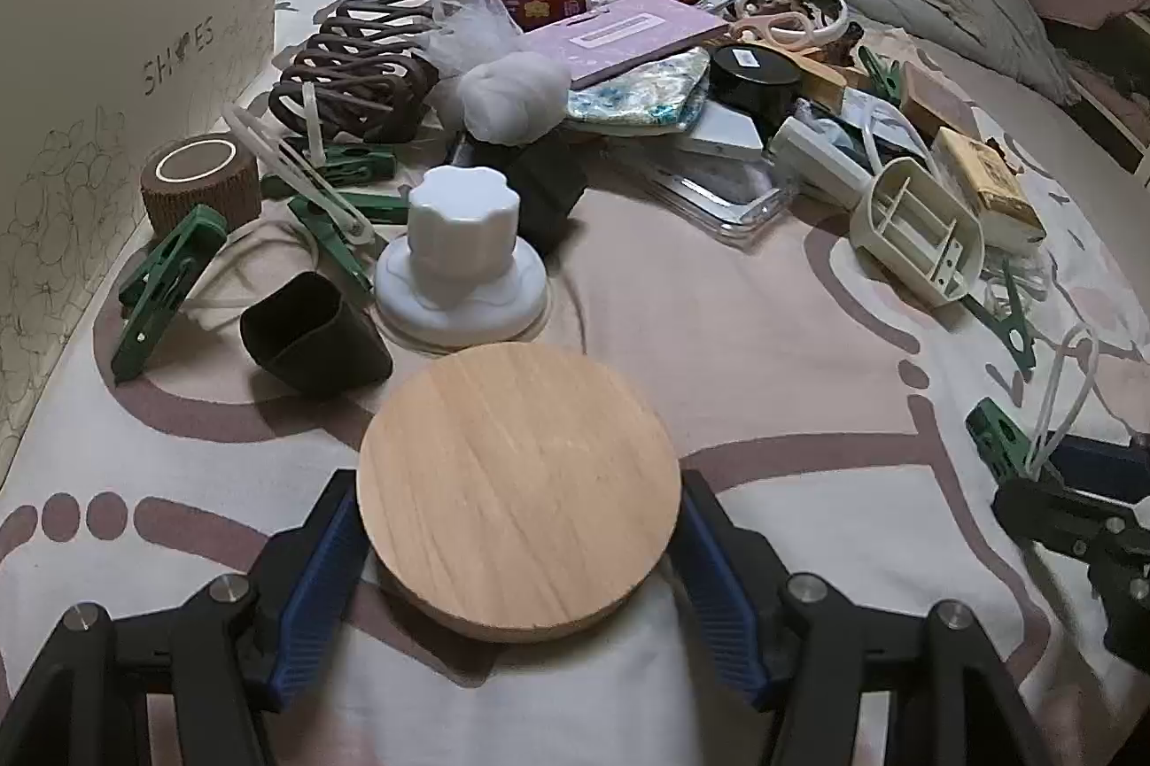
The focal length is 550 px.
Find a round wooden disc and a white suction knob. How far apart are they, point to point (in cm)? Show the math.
Round wooden disc: at (518, 483), depth ≈ 10.4 cm
White suction knob: at (460, 280), depth ≈ 14.4 cm
Gap across the image ≈ 4.7 cm
Depth gap = 14.4 − 10.4 = 4.0 cm
Straight-line distance = √(gap across the image² + depth gap²) = √(4.7² + 4.0²) = 6.2 cm
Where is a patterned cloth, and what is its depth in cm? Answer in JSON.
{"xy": [597, 755], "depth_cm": 8.2}
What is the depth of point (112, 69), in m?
0.133
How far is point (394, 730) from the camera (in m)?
0.084
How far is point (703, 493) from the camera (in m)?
0.105
